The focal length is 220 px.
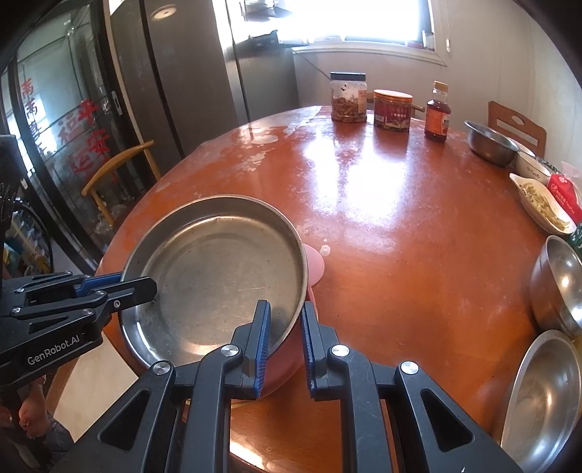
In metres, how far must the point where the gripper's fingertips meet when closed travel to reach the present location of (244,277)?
0.04

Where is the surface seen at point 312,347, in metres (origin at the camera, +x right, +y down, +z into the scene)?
(0.010, 0.039, 0.081)

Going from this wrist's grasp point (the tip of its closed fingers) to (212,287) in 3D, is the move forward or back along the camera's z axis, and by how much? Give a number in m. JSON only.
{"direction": "forward", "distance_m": 0.022}

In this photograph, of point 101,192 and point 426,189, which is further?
point 101,192

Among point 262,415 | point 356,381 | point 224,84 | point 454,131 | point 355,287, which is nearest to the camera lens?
point 356,381

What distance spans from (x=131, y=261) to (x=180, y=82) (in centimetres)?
109.1

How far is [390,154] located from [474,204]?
0.18 m

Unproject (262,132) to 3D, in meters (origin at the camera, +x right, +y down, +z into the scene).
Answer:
(-0.062, -0.285, 0.500)

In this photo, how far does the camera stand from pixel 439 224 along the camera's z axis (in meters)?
0.23

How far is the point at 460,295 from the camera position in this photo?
0.16m

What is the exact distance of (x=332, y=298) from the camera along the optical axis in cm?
18.2

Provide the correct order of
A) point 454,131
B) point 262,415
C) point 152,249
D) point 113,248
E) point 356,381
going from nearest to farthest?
point 356,381, point 262,415, point 152,249, point 113,248, point 454,131

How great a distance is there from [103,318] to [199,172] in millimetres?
356

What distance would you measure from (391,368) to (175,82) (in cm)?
125.5

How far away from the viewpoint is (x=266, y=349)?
0.295 feet

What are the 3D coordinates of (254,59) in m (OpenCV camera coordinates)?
(-0.153, -0.869, 0.752)

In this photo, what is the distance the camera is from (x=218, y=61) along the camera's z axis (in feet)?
2.09

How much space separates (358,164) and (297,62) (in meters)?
1.24

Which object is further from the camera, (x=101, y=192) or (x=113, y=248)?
(x=101, y=192)

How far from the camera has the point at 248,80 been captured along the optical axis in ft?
2.58

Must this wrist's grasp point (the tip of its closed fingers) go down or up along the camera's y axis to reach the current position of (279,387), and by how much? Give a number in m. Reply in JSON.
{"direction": "down", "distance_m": 0.062}

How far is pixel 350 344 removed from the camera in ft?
0.50

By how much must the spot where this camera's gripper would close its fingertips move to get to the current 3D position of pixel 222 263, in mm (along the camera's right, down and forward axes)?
(-49, -26, 31)

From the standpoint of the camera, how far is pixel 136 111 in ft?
3.41

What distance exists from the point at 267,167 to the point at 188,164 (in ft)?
0.65

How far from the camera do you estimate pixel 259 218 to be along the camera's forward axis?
0.17 metres

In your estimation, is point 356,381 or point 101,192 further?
point 101,192
